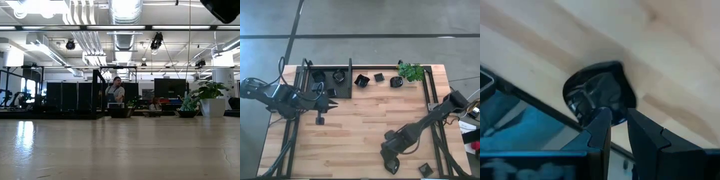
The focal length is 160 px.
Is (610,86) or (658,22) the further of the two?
(610,86)

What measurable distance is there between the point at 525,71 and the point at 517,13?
0.245ft

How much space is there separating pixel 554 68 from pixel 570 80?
4.1cm

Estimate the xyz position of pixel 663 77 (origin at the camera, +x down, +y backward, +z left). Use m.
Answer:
(-0.014, -0.183, -0.073)

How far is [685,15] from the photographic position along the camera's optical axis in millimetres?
145

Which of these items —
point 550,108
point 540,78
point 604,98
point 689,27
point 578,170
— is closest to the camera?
point 578,170

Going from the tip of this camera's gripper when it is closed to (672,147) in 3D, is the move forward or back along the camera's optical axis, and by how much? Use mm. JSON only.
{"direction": "back", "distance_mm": 50}

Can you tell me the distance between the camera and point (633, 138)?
9.2 cm

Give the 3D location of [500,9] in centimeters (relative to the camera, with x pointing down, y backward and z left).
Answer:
(-9.3, -18.9, 11.4)

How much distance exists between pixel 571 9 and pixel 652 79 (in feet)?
0.381

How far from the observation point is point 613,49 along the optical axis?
0.180m

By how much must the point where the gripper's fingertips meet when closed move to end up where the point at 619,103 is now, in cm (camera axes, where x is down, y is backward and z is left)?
(-0.2, -7.4, -0.7)

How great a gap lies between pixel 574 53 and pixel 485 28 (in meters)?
0.118

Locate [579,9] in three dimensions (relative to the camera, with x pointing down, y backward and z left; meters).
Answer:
(-0.083, -0.166, 0.021)

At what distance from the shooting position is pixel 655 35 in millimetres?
161

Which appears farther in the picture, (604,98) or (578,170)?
(604,98)

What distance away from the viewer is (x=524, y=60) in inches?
8.64

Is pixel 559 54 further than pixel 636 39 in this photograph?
Yes

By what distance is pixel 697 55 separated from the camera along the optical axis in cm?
16.0

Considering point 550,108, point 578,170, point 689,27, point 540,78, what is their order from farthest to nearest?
point 550,108 → point 540,78 → point 689,27 → point 578,170

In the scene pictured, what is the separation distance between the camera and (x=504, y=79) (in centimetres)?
24.4

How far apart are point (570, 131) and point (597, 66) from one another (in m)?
0.135

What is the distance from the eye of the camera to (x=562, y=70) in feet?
0.697

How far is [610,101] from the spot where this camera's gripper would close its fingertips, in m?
0.074

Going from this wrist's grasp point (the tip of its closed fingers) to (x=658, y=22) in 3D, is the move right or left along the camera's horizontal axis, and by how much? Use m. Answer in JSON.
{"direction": "right", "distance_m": 0.041}

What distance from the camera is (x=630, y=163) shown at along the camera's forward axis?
27.2cm

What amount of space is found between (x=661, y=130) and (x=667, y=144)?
13 mm
